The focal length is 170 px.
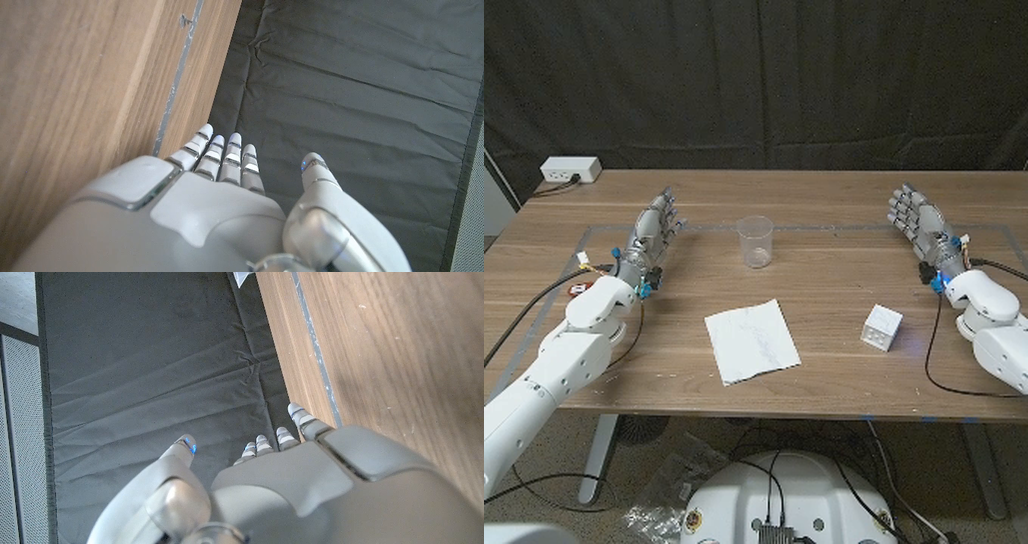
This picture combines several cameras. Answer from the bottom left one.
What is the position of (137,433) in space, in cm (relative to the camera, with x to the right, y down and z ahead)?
(-32.7, 6.2, 54.5)

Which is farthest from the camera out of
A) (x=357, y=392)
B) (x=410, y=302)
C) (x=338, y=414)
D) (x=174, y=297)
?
(x=174, y=297)

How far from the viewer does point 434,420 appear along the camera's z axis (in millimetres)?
109

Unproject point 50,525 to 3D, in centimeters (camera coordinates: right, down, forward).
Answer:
(-59.8, 33.3, 53.6)

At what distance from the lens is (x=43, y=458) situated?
1.876ft

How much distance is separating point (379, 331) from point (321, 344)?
98mm

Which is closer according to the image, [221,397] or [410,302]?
[410,302]

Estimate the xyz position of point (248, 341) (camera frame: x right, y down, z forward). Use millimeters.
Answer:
(31, -203, 525)

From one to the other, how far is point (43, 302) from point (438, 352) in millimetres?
1129

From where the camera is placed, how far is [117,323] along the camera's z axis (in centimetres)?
60.8

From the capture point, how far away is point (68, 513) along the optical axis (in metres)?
0.537

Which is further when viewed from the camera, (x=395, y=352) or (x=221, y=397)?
(x=221, y=397)

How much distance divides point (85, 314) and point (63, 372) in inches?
8.57

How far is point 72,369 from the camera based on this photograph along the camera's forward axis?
2.018ft

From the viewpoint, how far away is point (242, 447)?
493 millimetres

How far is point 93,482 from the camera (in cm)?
54.1

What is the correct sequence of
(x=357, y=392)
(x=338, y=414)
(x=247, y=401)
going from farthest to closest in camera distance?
(x=247, y=401) → (x=338, y=414) → (x=357, y=392)

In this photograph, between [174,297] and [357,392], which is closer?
[357,392]

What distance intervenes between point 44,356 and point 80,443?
14.31 inches

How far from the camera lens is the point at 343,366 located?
19.1 cm

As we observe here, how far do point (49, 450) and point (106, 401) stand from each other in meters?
0.251

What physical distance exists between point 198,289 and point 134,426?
0.478 m

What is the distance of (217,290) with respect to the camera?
562 mm
